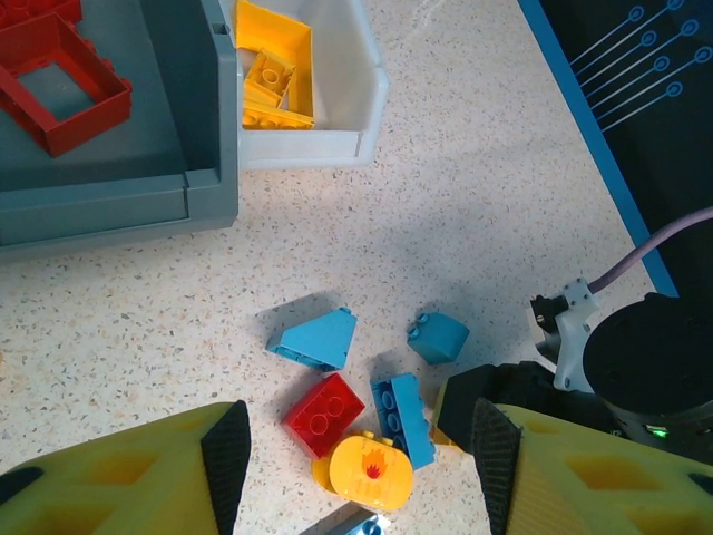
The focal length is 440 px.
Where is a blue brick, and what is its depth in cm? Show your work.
Pixel: (403, 416)
Opposite edges: (392, 377), (415, 469)
Apparent span = √((415 − 392)² + (469 − 377)²) = 95 px
Actual span ≈ 6.3 cm
Depth = focal length × actual span ÷ apparent span = 440 × 6.3 ÷ 95 = 29.2 cm
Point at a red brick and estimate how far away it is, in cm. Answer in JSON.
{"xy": [323, 414], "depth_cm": 28.6}
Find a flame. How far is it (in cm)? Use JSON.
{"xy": [371, 470], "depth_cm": 27.9}
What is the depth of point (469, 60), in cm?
50.8
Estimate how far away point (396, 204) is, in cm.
39.4
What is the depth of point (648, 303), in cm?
19.0
